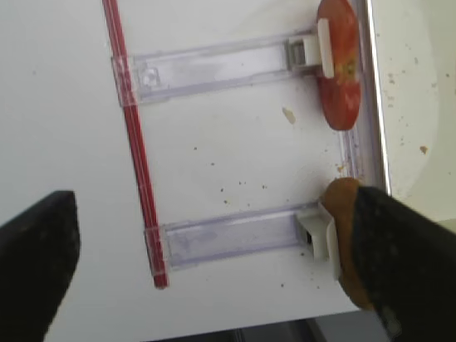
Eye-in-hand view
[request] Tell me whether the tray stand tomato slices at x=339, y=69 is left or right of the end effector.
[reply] right
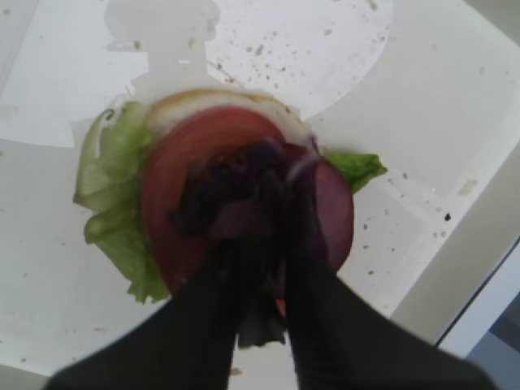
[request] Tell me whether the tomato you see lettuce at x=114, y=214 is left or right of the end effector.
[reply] left
